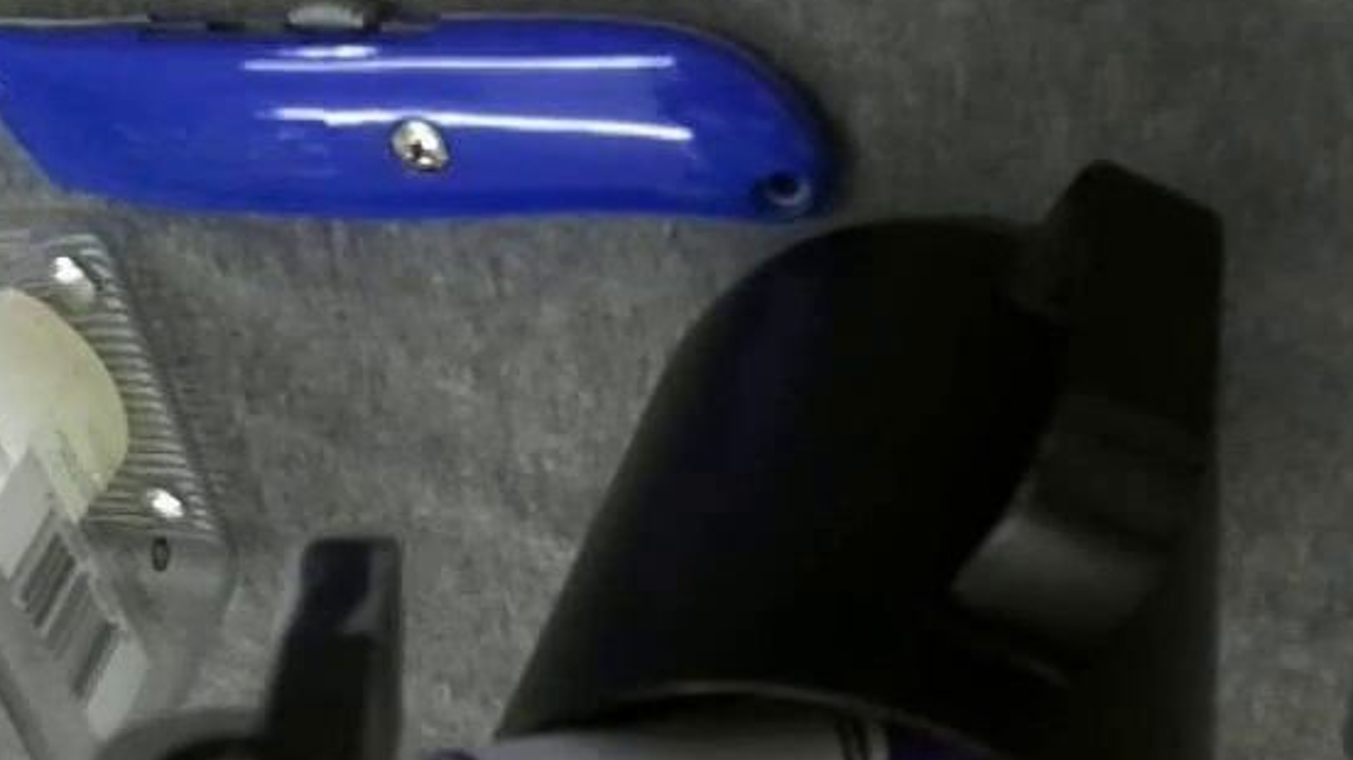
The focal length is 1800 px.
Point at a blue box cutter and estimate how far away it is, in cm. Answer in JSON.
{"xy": [390, 116], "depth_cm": 26.0}
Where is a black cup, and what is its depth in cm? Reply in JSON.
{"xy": [807, 489], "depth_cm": 20.6}
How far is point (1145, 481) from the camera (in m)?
0.175
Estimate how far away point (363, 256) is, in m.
0.296
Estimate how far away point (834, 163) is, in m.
0.256
